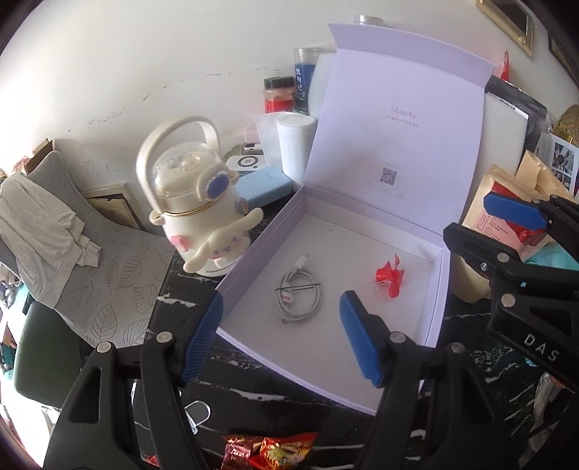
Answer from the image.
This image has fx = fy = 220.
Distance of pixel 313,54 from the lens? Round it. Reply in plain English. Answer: Somewhere near 12 inches.
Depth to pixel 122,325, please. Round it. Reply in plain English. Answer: 20 inches from the camera.
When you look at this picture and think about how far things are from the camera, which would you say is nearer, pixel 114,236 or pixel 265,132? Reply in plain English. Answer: Pixel 265,132 is the nearer one.
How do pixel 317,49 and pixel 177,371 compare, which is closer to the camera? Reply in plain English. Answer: That would be pixel 177,371.
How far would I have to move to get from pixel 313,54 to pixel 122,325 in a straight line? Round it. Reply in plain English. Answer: approx 33 inches
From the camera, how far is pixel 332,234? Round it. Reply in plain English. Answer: 13 inches from the camera.
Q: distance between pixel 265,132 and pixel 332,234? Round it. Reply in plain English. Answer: I'd say 8 inches.
